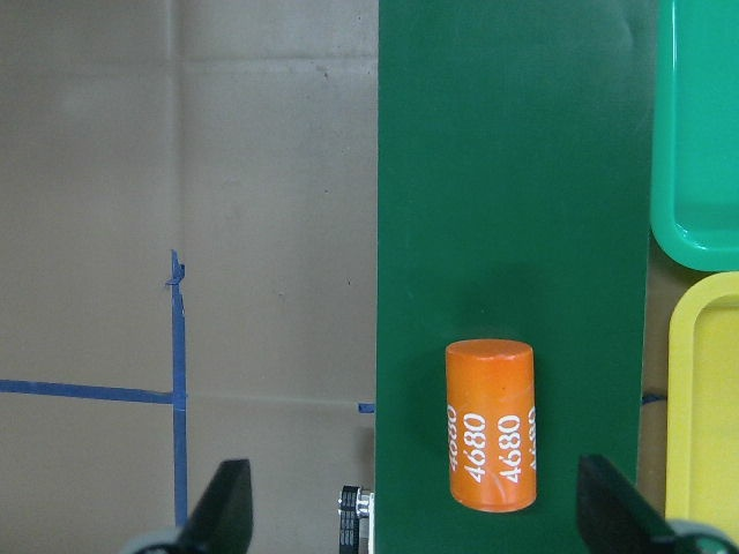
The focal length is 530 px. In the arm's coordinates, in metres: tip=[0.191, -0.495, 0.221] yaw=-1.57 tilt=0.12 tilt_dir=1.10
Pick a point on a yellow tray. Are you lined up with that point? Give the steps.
Yellow tray: at (704, 326)
Where the gripper would land: (422, 369)
Offset right in the image ≈ 0.186 m
Offset up in the image ≈ 0.015 m
Image right, in the arm's axes = (cos(yaw), sin(yaw)) = (cos(-1.57), sin(-1.57)) = (0.001, -1.000)
Image up, in the arm's axes = (-sin(yaw), cos(yaw)) = (1.000, 0.001)
Move = offset right · image right + offset up · image up = 0.186 · (0.001, -1.000) + 0.015 · (1.000, 0.001) = (0.015, -0.186) m
New position = tip + move = (0.191, -0.495) + (0.015, -0.186) = (0.206, -0.681) m
Distance to move = √(0.015² + (-0.186)²) = 0.187 m
Lined up (within 0.02 m)? 0.187 ≥ 0.02, so no
